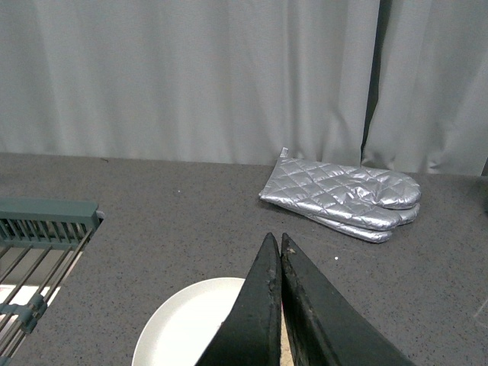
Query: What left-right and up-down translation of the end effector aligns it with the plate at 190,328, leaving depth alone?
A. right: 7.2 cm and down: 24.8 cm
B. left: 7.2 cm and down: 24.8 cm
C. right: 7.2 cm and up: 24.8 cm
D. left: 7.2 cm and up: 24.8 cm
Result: B
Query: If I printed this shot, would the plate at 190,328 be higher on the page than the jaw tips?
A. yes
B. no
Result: B
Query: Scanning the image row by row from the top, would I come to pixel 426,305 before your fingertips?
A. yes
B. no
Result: B
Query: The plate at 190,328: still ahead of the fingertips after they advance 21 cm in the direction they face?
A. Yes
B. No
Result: B
